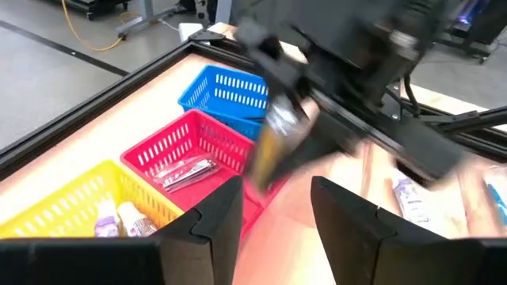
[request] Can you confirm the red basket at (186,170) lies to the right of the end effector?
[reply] nope
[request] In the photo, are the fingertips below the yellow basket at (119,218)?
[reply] nope
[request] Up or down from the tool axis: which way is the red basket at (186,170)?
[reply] down
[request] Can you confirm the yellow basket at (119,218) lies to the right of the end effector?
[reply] nope
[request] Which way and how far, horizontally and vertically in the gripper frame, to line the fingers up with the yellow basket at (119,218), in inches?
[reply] left 5.8 / down 4.0
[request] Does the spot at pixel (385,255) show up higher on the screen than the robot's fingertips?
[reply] nope
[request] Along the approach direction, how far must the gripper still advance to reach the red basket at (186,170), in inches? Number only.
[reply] 7.4
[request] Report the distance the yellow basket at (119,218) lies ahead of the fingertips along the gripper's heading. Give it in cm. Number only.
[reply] 12.0
